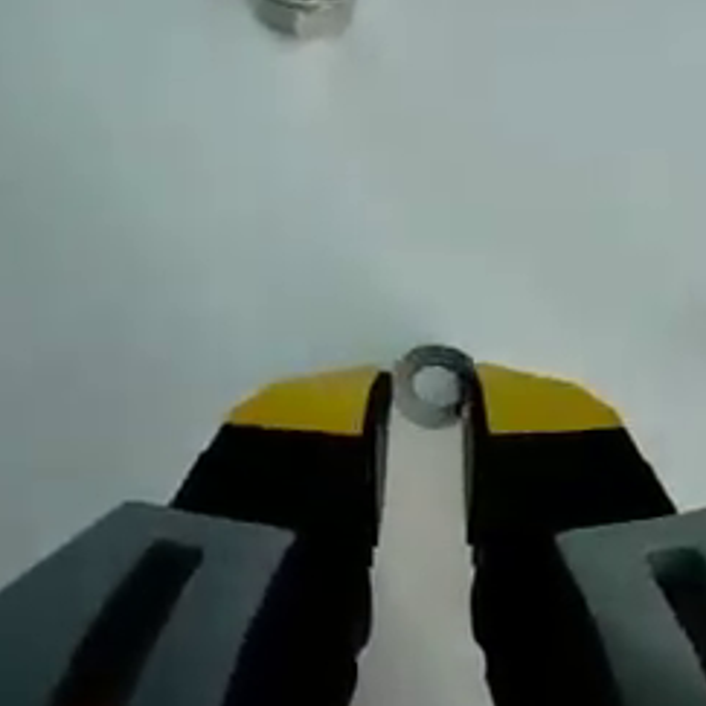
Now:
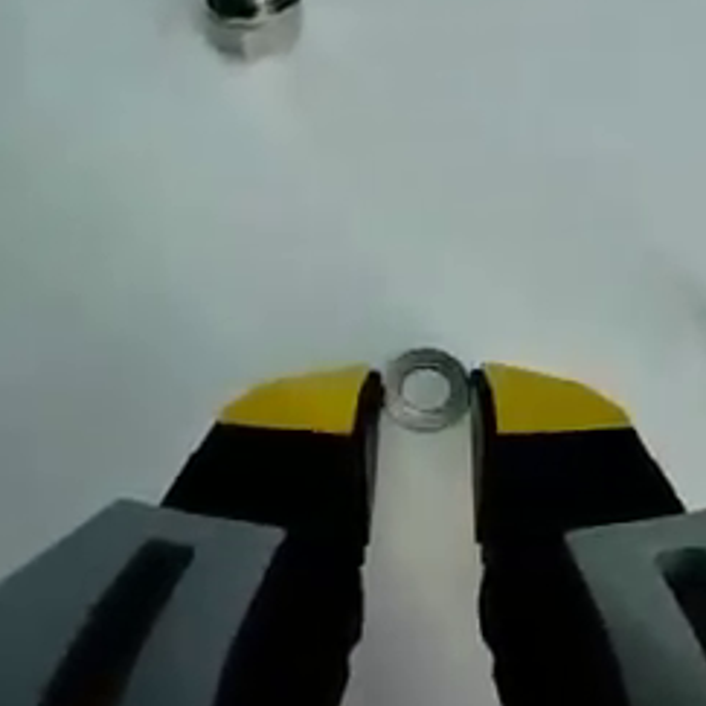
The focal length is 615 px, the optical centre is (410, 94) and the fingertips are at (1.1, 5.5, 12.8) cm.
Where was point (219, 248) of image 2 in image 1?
[251, 236]
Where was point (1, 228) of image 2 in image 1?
[22, 190]
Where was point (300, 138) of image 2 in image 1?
[345, 129]
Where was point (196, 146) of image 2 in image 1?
[237, 126]
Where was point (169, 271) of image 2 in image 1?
[196, 255]
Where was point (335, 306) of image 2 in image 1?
[357, 307]
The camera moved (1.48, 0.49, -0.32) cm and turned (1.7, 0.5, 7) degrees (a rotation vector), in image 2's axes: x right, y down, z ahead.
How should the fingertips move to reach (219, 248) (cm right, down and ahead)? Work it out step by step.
In image 1: (251, 236)
Lens distortion: too large to triangulate
Depth by eye ≈ 15.0 cm
Right of the camera ≈ -5.0 cm
Down from the camera ≈ 4.0 cm
Offset = (right, down, depth) - fingertips = (-5.0, 4.0, 15.0) - (1.1, 5.5, 12.8) = (-6.1, -1.5, 2.2) cm
If I closed now, would that point be between the fingertips? no
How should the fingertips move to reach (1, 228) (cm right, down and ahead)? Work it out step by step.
In image 1: (22, 190)
Lens distortion: too large to triangulate
Depth by eye ≈ 14.9 cm
Right of the camera ≈ -12.1 cm
Down from the camera ≈ 4.0 cm
Offset = (right, down, depth) - fingertips = (-12.1, 4.0, 14.9) - (1.1, 5.5, 12.8) = (-13.2, -1.5, 2.1) cm
If I closed now, would that point be between the fingertips? no
